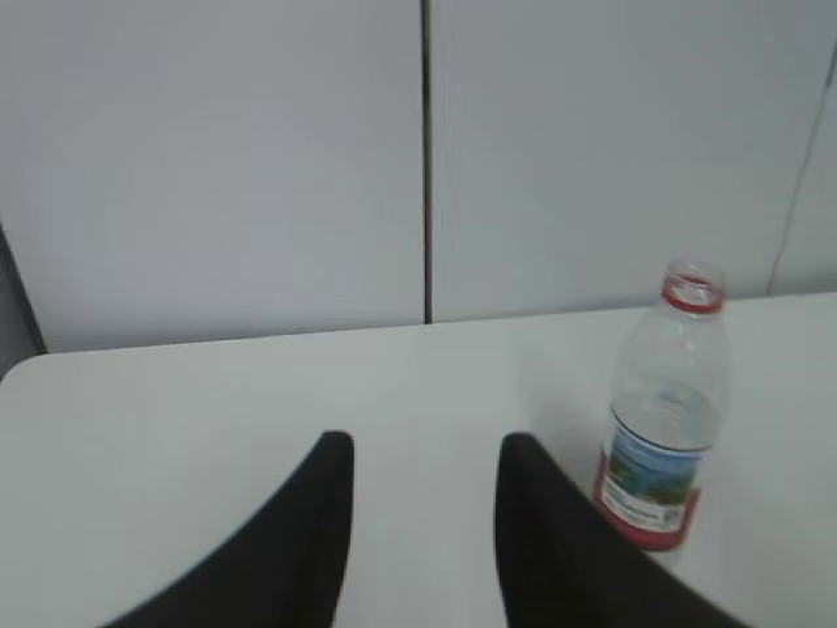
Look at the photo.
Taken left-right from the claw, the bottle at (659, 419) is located 13.1 cm to the right.
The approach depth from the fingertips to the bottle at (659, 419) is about 21.4 cm.
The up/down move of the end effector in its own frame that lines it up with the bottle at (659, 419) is 12.0 cm down.
